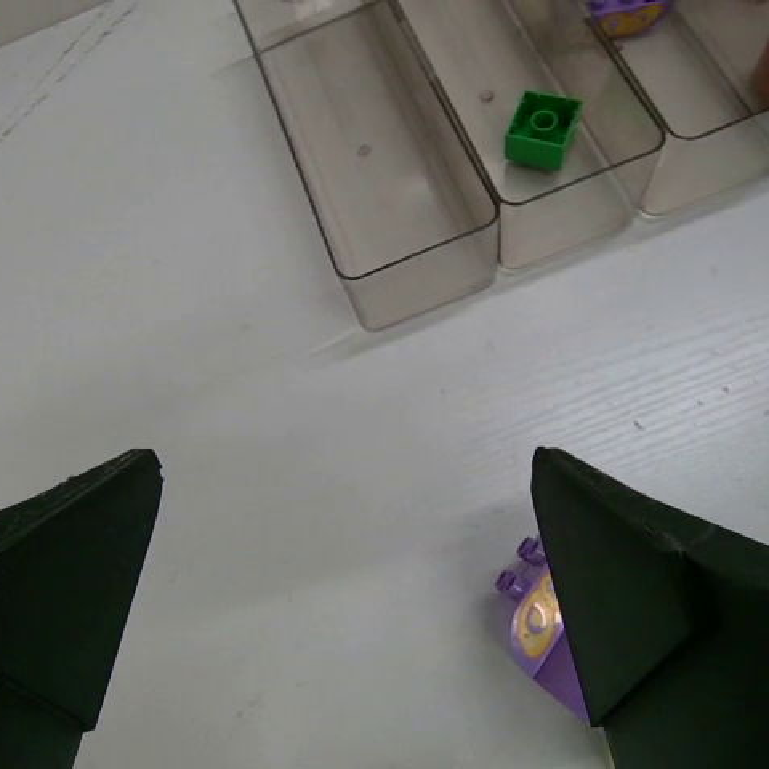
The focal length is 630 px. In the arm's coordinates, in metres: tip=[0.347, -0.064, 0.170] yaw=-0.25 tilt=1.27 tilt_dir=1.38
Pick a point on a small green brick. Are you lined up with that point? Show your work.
Small green brick: pixel (543, 127)
Where the gripper would land if lowered straight down: (417, 548)
Gap right in the image ≈ 0.078 m
Gap up in the image ≈ 0.215 m
Image right, in the arm's axes = (cos(yaw), sin(yaw)) = (cos(-0.25), sin(-0.25)) = (0.969, -0.247)
Image up, in the arm's axes = (-sin(yaw), cos(yaw)) = (0.247, 0.969)
Move = gap right · image right + gap up · image up = 0.078 · (0.969, -0.247) + 0.215 · (0.247, 0.969) = (0.129, 0.189) m
Target = tip + move = (0.347, -0.064) + (0.129, 0.189) = (0.476, 0.125) m
Length of the move = √(0.129² + 0.189²) = 0.229 m
Lined up (within 0.02 m)? 0.229 ≥ 0.02, so no
